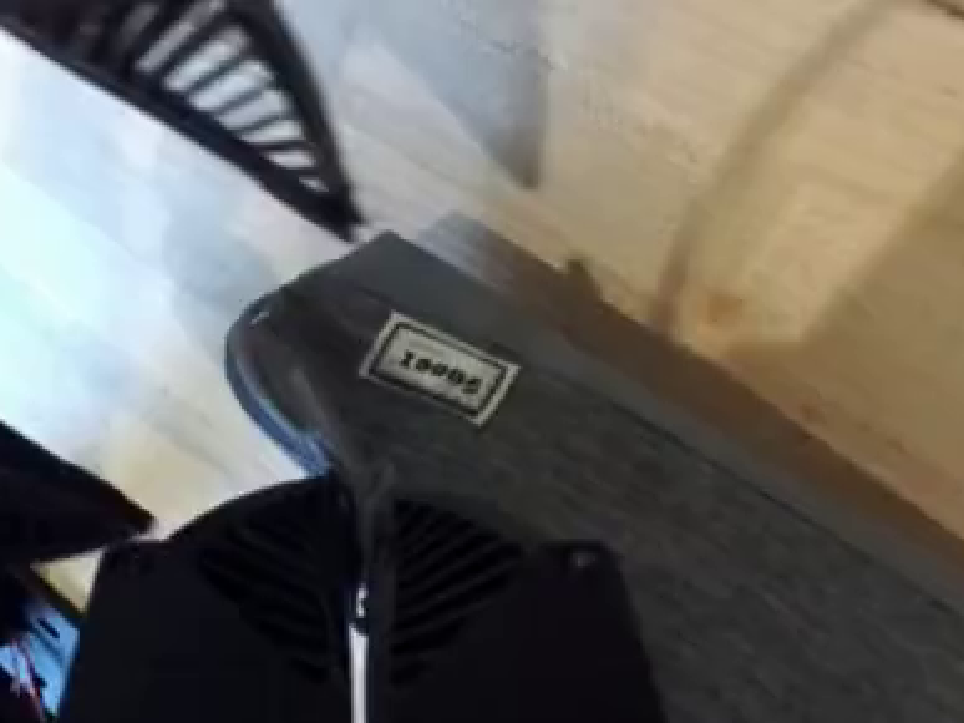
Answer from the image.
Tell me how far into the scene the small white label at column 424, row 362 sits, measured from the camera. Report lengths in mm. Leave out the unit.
224
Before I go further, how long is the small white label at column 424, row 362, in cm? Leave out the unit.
3
